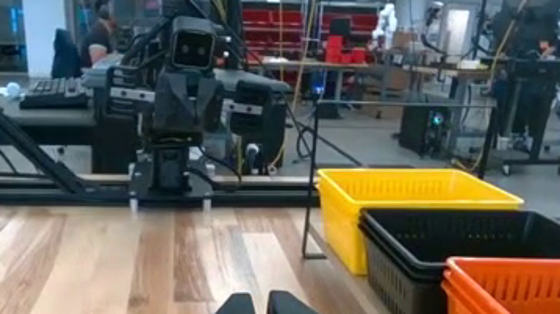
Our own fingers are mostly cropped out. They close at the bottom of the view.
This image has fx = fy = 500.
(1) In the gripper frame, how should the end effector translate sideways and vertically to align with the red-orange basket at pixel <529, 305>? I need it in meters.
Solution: 0.218 right, 0.124 down
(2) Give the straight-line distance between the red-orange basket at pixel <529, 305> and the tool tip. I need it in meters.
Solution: 0.336
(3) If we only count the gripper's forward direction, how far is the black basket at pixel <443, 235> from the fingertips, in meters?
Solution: 0.325
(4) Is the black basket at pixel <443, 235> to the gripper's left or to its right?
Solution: right
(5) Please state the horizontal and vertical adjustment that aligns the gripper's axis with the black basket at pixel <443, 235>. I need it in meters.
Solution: 0.197 right, 0.110 down
